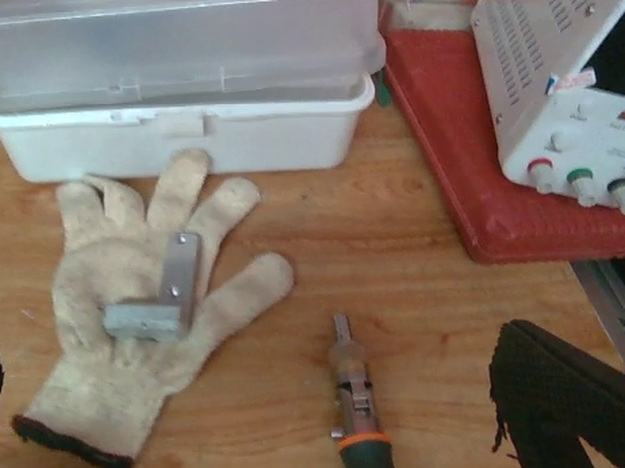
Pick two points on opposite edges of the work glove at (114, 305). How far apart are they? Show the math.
True span ≈ 20.2 cm
Endpoints: (12, 419), (228, 179)
Span in pixels = √((228 − 12)² + (419 − 179)²) = 323 px
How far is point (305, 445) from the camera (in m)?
0.272
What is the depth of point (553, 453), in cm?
7.9
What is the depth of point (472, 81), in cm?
41.9
